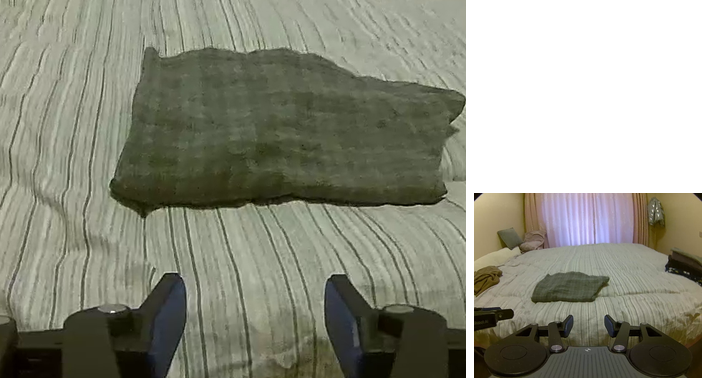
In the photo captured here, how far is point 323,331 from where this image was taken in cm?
27.7

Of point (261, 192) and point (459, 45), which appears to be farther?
point (459, 45)

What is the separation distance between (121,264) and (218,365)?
0.085m

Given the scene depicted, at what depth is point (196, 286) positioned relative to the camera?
0.966 feet

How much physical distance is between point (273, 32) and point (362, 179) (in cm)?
35.6

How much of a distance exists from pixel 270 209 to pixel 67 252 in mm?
140

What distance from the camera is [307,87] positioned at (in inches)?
17.93

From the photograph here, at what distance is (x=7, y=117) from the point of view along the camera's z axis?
1.398ft

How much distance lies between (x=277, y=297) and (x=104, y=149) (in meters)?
0.196

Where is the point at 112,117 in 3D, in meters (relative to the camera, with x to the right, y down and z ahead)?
(-0.104, -0.062, 0.450)

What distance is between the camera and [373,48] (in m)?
0.659

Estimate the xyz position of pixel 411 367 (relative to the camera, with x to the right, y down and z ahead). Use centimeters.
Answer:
(2.8, 2.9, 8.0)

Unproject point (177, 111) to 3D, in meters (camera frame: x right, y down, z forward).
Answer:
(-0.042, -0.058, 0.400)

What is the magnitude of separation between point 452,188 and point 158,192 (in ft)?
0.764

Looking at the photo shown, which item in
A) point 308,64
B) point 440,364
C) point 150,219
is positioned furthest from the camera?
point 308,64

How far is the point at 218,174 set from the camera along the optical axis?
0.366 metres

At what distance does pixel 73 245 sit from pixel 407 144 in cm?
27.3

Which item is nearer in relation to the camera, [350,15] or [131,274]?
[131,274]

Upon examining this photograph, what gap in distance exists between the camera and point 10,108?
0.435 metres

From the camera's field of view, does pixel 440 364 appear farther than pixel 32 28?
No

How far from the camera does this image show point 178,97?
0.417 meters

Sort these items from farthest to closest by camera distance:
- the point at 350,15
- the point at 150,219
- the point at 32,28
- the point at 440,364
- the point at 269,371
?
the point at 350,15 > the point at 32,28 > the point at 150,219 > the point at 269,371 > the point at 440,364

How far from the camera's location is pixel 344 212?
36.7 centimetres
